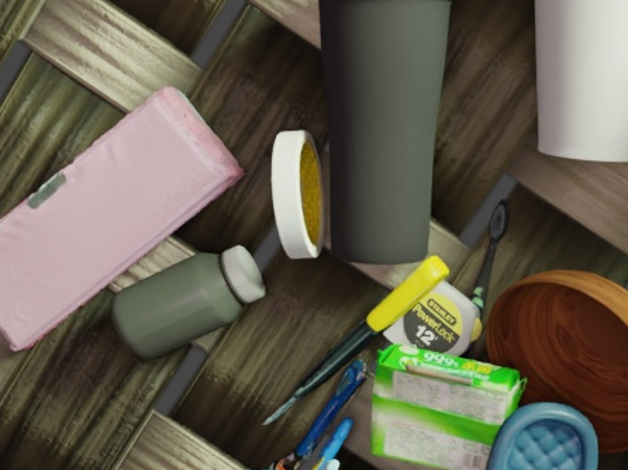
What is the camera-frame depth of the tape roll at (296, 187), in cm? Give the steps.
Opposite edges: (292, 130), (302, 259)
True size across the view: about 9.6 cm
Apparent size = sqrt((302 - 292)^2 + (259 - 130)^2) = 129 px
Focal length: about 1290 px
Distance from the camera = focal length * true size / apparent size = 1290 * 9.6 / 129 = 96.0 cm
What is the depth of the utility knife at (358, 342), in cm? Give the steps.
Opposite edges: (266, 424), (440, 258)
True size across the view: about 18.4 cm
Apparent size = sqrt((440 - 266)^2 + (424 - 258)^2) = 240 px
Distance from the camera = focal length * true size / apparent size = 1290 * 18.4 / 240 = 98.9 cm
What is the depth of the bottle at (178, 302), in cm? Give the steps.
Opposite edges: (118, 333), (258, 267)
True size across the view: about 11.9 cm
Apparent size = sqrt((258 - 118)^2 + (333 - 267)^2) = 155 px
Distance from the camera = focal length * true size / apparent size = 1290 * 11.9 / 155 = 99.0 cm
